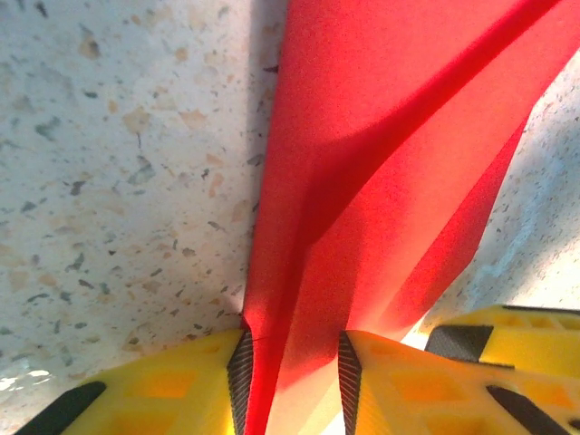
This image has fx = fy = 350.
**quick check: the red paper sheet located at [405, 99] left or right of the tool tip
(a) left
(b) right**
b

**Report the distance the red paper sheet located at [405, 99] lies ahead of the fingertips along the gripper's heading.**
1.3 cm

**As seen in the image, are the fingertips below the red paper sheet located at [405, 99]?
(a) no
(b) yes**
b

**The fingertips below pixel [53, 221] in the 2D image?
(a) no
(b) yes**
b

